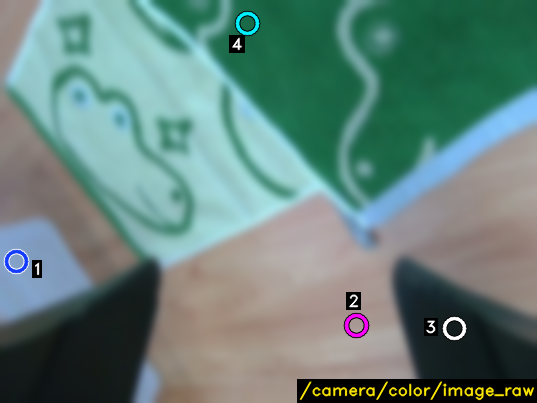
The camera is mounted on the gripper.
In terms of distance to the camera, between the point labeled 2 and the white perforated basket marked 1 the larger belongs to the white perforated basket marked 1.
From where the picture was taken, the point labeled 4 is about two hundred forty-eight millimetres away.
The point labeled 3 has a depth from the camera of ninety-four millimetres.
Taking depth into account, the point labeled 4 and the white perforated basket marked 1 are three hundred sixty millimetres apart.
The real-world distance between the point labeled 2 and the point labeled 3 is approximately two hundred fifty-six millimetres.
